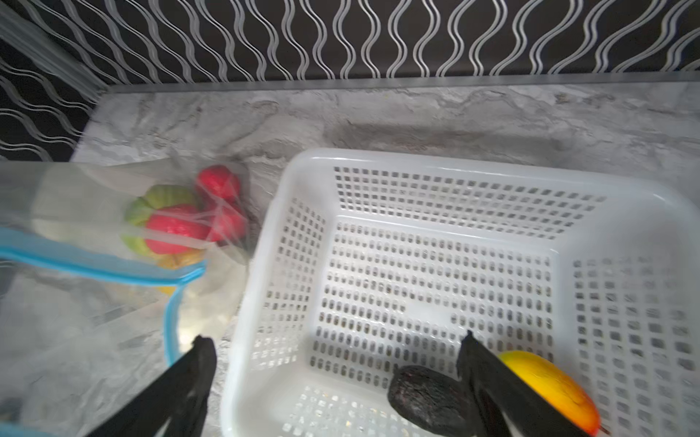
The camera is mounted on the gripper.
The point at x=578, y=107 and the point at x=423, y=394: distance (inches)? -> Estimated: 15.7 inches.
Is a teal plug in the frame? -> no
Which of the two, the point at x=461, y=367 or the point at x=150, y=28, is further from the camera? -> My answer is the point at x=150, y=28.
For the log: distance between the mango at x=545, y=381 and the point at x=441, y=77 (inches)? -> They're about 15.8 inches apart.
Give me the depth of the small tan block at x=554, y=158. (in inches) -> I can't spot any small tan block.
